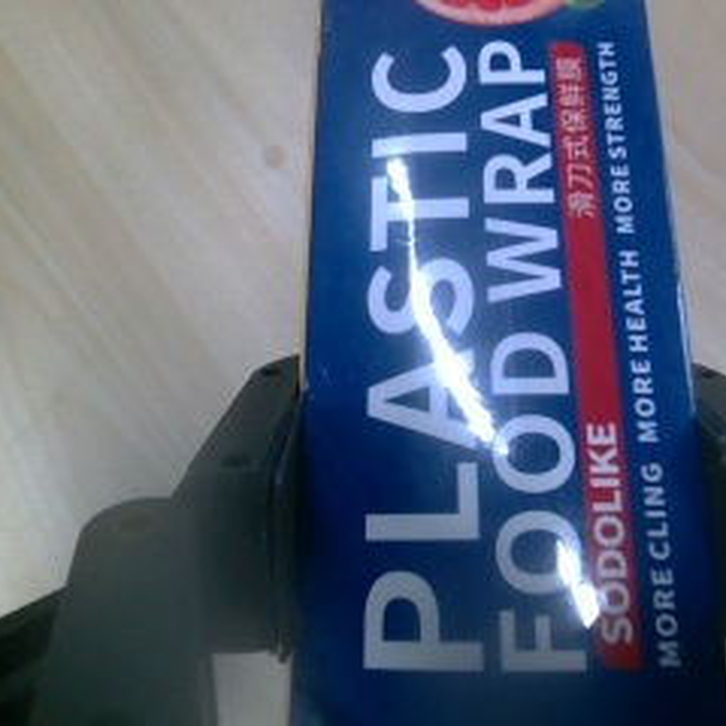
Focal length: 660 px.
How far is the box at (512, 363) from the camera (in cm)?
7.4
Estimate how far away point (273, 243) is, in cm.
16.5
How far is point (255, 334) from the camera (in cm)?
16.1
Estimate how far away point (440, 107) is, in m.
0.081
